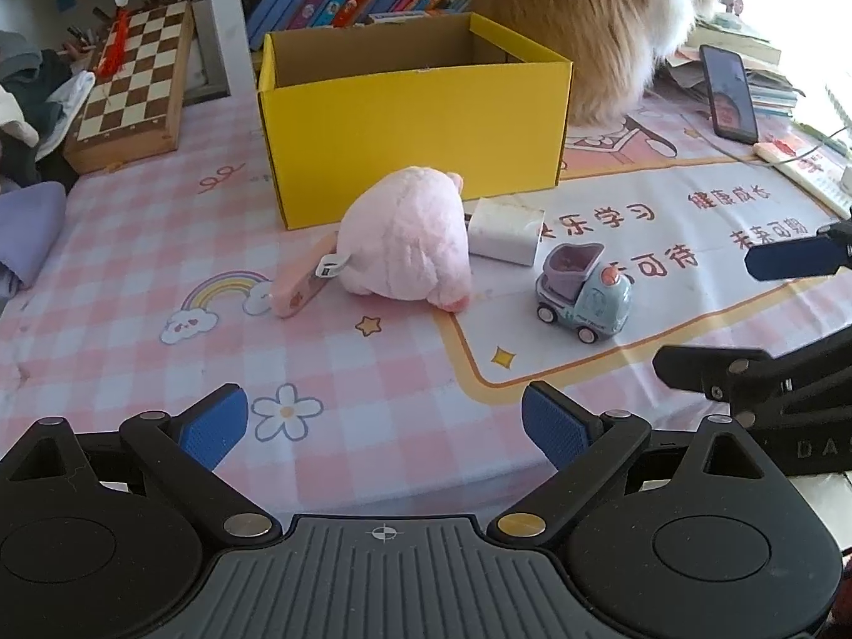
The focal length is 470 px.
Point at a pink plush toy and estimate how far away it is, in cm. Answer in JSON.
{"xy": [404, 237], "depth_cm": 24.9}
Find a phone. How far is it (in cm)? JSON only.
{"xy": [734, 121], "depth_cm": 47.6}
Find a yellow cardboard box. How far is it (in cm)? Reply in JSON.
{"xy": [459, 93], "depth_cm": 31.1}
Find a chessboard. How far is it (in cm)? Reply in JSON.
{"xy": [129, 119], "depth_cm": 46.4}
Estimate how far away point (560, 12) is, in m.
0.433
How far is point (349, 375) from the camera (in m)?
0.259
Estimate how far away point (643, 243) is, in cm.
33.1
